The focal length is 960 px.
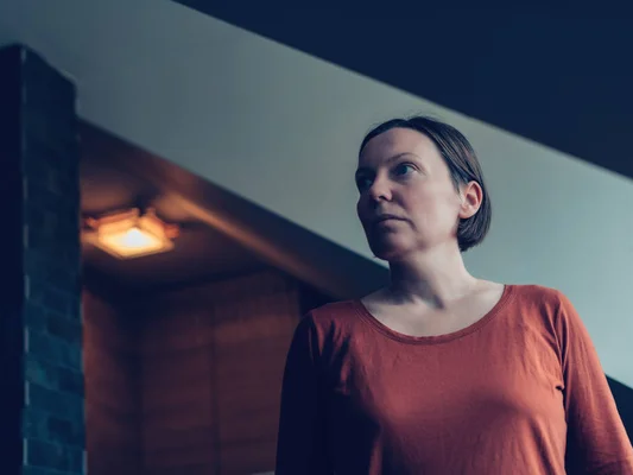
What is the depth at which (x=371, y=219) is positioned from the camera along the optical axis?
1.01 metres

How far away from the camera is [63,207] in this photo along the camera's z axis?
3.26 meters

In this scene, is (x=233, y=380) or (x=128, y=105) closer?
(x=128, y=105)

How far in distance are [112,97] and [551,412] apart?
9.09 ft

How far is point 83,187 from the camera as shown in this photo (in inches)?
170

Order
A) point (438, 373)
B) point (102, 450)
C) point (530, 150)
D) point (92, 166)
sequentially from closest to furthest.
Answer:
point (438, 373) < point (530, 150) < point (92, 166) < point (102, 450)

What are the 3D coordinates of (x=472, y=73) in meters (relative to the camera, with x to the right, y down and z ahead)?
(0.39, -0.41, 2.38)

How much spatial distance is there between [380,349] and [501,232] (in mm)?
1929

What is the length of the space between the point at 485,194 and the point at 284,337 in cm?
435

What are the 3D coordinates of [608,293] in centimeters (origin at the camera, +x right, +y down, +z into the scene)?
(81, 16, 266)

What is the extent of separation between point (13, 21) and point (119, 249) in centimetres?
187

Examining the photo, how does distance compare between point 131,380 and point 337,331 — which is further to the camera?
point 131,380

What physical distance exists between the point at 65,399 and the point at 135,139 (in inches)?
37.3

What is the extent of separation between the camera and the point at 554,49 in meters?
2.12

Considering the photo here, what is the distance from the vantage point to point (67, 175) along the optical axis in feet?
11.0

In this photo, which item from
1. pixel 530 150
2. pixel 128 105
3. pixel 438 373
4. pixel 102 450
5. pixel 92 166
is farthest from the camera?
pixel 102 450

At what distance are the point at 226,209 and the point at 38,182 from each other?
0.71 meters

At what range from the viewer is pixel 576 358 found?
0.98 meters

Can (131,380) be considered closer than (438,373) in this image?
No

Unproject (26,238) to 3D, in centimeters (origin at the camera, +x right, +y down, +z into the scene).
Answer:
(-91, 0, 299)

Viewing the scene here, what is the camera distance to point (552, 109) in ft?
7.81

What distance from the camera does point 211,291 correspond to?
573cm

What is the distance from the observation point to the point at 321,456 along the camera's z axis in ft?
3.29
